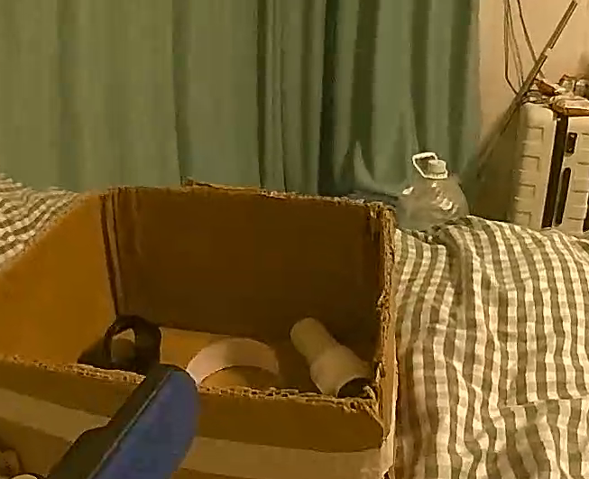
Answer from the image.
How far from the camera would you say the spot at 152,240 is? Tell me briefly.
I'd estimate 51 centimetres.
Please determine whether the spot at 193,50 is closer to the camera than the spot at 109,106. Reply YES or NO.
NO.
Tell me if the spot at 262,270 is beyond 30 centimetres from the camera. Reply YES or NO.
YES.
How long would a straight line from the spot at 193,50 to the spot at 107,56 be? Tell me briefly.
Somewhere around 48 centimetres.
Depth check: is the spot at 227,24 in front of the spot at 139,174 from the camera's point of view? Reply YES or NO.
NO.
depth of the spot at 107,56
Tell me briefly.
Roughly 138 centimetres.
Kindly provide the distance between the spot at 262,270 and the spot at 227,24. Tell me briefly.
It comes to 179 centimetres.
